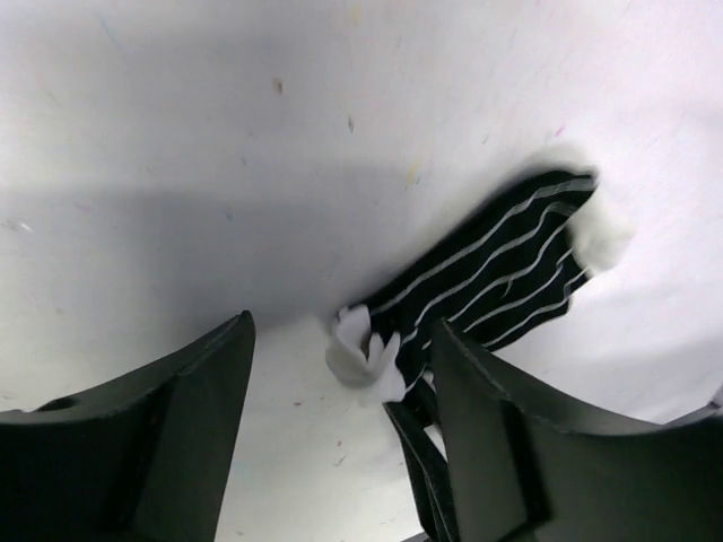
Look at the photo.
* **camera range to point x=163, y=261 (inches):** 5.2
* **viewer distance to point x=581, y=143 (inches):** 7.6
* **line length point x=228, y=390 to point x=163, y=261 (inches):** 1.7
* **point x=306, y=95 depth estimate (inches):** 5.0
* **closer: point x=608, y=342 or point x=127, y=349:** point x=127, y=349
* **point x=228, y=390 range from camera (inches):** 4.8
